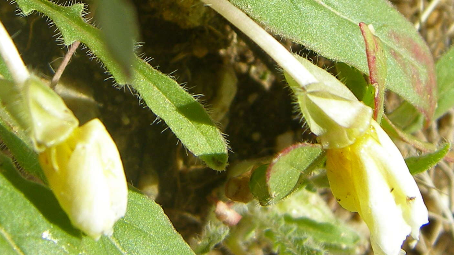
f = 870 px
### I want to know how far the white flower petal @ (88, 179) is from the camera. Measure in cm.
I'd estimate 9.0 cm.

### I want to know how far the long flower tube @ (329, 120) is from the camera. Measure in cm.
I'd estimate 10.1 cm.

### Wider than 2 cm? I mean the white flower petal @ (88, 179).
No

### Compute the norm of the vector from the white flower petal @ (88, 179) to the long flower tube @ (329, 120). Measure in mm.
29 mm

